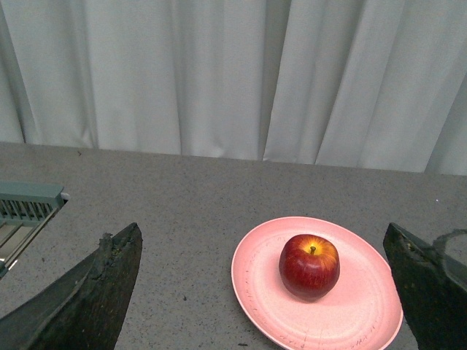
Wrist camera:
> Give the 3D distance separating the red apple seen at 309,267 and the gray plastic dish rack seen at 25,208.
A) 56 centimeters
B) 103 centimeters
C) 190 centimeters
A)
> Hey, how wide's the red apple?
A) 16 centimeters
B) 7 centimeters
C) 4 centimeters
B)
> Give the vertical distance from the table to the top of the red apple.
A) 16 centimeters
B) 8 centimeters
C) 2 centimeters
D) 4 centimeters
B)
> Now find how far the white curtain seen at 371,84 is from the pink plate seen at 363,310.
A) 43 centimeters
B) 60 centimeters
A)
